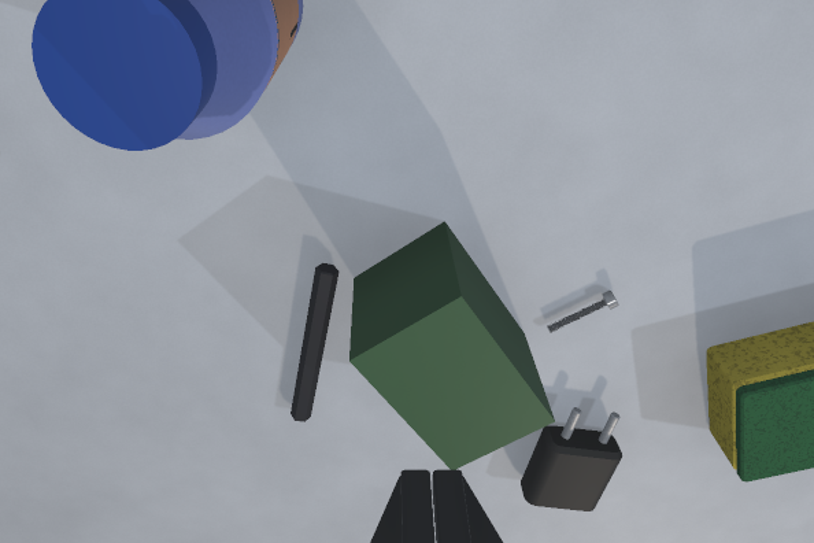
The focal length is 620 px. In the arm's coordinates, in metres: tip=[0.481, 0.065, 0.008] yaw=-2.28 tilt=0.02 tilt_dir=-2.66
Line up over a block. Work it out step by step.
Block: pixel (446, 350)
Spot straight below the gripper: (416, 327)
Offset right in the image: about 0.010 m
Offset up in the image: about -0.010 m
Image right, in the arm's axes = (cos(yaw), sin(yaw)) = (cos(-2.28), sin(-2.28)) = (-0.651, -0.759)
Image up, in the arm's axes = (-sin(yaw), cos(yaw)) = (0.759, -0.651)
Move = offset right * image right + offset up * image up = 0.010 * (-0.651, -0.759) + (-0.010) * (0.759, -0.651) = (-0.014, -0.001) m
Goal = tip + move = (0.481, 0.065) + (-0.014, -0.001) = (0.467, 0.064) m
Distance to move = sqrt((-0.014)^2 + (-0.001)^2) = 0.014 m
Already lined up (within 0.02 m)? 0.014 < 0.02, so yes
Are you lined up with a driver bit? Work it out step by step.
Driver bit: pixel (314, 340)
Spot straight below the gripper: (416, 327)
Offset right in the image: about -0.041 m
Offset up in the image: about -0.040 m
Image right, in the arm's axes = (cos(yaw), sin(yaw)) = (cos(-2.28), sin(-2.28)) = (-0.651, -0.759)
Image up, in the arm's axes = (-sin(yaw), cos(yaw)) = (0.759, -0.651)
Move = offset right * image right + offset up * image up = -0.041 * (-0.651, -0.759) + (-0.040) * (0.759, -0.651) = (-0.004, 0.057) m
Goal = tip + move = (0.481, 0.065) + (-0.004, 0.057) = (0.477, 0.122) m
Distance to move = sqrt((-0.004)^2 + 0.057^2) = 0.057 m
Lined up (within 0.02 m)? 0.057 >= 0.02, so no
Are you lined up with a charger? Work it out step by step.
Charger: pixel (572, 465)
Spot straight below the gripper: (416, 327)
Offset right in the image: about 0.079 m
Offset up in the image: about -0.109 m
Image right, in the arm's axes = (cos(yaw), sin(yaw)) = (cos(-2.28), sin(-2.28)) = (-0.651, -0.759)
Image up, in the arm's axes = (-sin(yaw), cos(yaw)) = (0.759, -0.651)
Move = offset right * image right + offset up * image up = 0.079 * (-0.651, -0.759) + (-0.109) * (0.759, -0.651) = (-0.134, 0.011) m
Goal = tip + move = (0.481, 0.065) + (-0.134, 0.011) = (0.347, 0.076) m
Distance to move = sqrt((-0.134)^2 + 0.011^2) = 0.134 m
Lined up (within 0.02 m)? 0.134 >= 0.02, so no
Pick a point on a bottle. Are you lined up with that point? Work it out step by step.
Bottle: pixel (162, 52)
Spot straight below the gripper: (416, 327)
Offset right in the image: about -0.050 m
Offset up in the image: about 0.095 m
Image right, in the arm's axes = (cos(yaw), sin(yaw)) = (cos(-2.28), sin(-2.28)) = (-0.651, -0.759)
Image up, in the arm's axes = (-sin(yaw), cos(yaw)) = (0.759, -0.651)
Move = offset right * image right + offset up * image up = -0.050 * (-0.651, -0.759) + 0.095 * (0.759, -0.651) = (0.105, -0.024) m
Goal = tip + move = (0.481, 0.065) + (0.105, -0.024) = (0.586, 0.041) m
Distance to move = sqrt(0.105^2 + (-0.024)^2) = 0.108 m
Lined up (within 0.02 m)? 0.108 >= 0.02, so no
